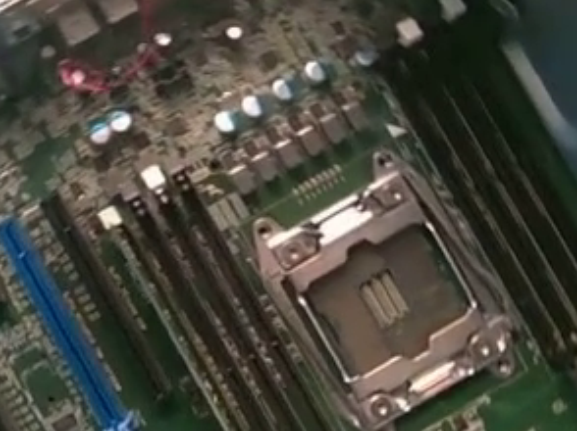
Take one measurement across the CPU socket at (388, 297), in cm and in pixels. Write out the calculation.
Actual size: about 8.4 cm
Edge pixels: (334, 206), (445, 391)
Size in pixels = sqrt((445 - 334)^2 + (391 - 206)^2) = 216 px
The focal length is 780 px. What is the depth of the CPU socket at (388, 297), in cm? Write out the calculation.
Distance from the camera = focal length * actual size / size in pixels = 780 * 8.4 / 216 = 30.3 cm
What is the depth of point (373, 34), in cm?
31.3
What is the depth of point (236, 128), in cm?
31.1
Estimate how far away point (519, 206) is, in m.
0.31
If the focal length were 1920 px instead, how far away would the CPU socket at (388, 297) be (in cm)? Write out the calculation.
Distance from the camera = focal length * actual size / size in pixels = 1920 * 8.4 / 216 = 74.7 cm
